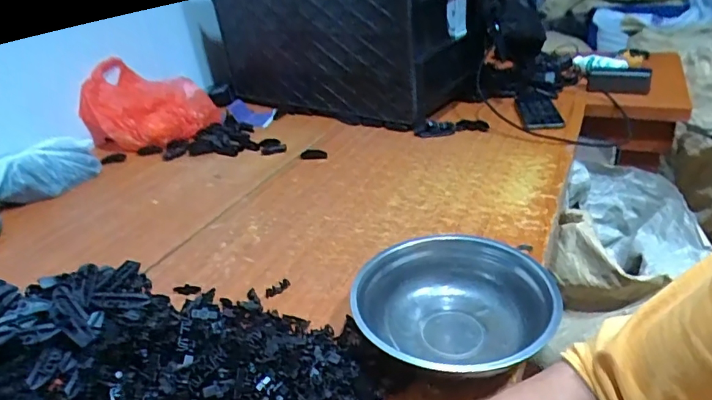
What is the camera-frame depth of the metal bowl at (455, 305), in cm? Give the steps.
Edge pixels: (350, 305), (562, 305)
True size parallel to the image plane: about 22.3 cm
Apparent size = 562 - 350 = 212 px
Focal length: about 490 px
Depth = focal length * true size / apparent size = 490 * 22.3 / 212 = 51.5 cm
